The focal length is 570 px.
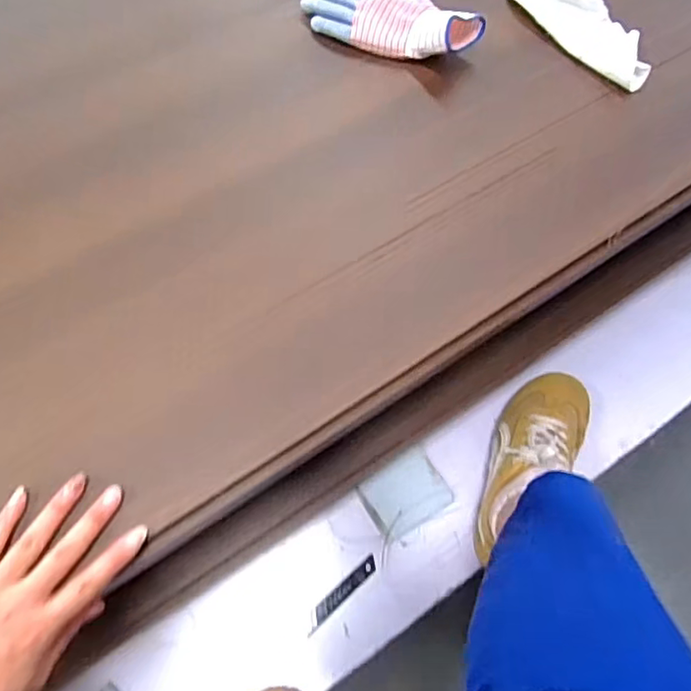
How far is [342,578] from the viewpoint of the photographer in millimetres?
634

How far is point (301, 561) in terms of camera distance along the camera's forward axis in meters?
0.640

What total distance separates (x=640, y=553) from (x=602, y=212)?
0.579 metres

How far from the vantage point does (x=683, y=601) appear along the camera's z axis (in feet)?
2.653

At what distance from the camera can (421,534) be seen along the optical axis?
2.119ft

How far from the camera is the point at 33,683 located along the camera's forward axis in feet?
1.246

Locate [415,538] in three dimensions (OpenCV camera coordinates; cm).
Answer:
(7.8, 21.4, 64.5)

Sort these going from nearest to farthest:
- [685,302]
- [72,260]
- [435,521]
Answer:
1. [72,260]
2. [435,521]
3. [685,302]

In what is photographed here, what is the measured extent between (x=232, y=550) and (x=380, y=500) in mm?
175

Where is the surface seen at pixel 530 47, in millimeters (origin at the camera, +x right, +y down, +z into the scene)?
(202, -326, 601)

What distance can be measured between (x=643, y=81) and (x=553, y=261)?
0.805 ft

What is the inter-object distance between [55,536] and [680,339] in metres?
0.723

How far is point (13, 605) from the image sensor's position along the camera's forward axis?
14.69 inches

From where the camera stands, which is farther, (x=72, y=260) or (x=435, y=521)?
(x=435, y=521)

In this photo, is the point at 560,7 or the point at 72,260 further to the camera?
the point at 560,7

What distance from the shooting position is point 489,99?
1.893 feet

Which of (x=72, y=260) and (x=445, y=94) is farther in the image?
(x=445, y=94)

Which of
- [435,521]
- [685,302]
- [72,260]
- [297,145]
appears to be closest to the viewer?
[72,260]

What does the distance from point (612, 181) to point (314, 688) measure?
0.587 m

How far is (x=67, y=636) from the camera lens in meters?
0.397

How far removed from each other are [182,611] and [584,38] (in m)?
0.752

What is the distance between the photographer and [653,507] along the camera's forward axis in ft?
2.829

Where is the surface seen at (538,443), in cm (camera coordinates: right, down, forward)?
(20.5, 10.3, 60.8)
